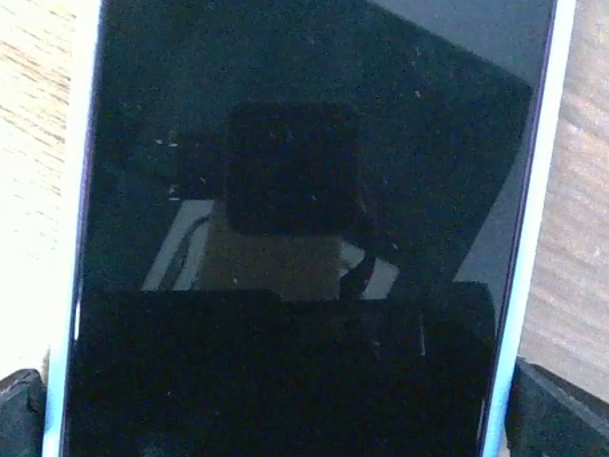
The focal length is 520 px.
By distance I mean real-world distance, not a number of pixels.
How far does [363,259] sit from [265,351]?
23mm

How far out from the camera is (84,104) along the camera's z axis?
0.268ft

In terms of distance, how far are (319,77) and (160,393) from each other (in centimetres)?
5.9

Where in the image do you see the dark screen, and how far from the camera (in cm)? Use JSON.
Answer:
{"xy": [301, 231], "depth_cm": 8.8}

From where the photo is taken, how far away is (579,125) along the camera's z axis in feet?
0.314

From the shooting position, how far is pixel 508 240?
0.297 feet

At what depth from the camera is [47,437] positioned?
0.087 m

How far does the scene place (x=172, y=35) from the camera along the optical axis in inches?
3.23

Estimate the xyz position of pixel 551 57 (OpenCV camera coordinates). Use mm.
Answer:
(41, -29, 88)

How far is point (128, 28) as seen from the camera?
0.081 meters

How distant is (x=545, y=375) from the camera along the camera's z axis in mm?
88

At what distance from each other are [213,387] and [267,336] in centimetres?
1.3

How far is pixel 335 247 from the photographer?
3.48 inches

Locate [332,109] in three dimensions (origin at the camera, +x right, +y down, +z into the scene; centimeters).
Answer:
(0.5, -2.0, 8.6)

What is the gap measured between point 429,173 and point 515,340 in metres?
0.032
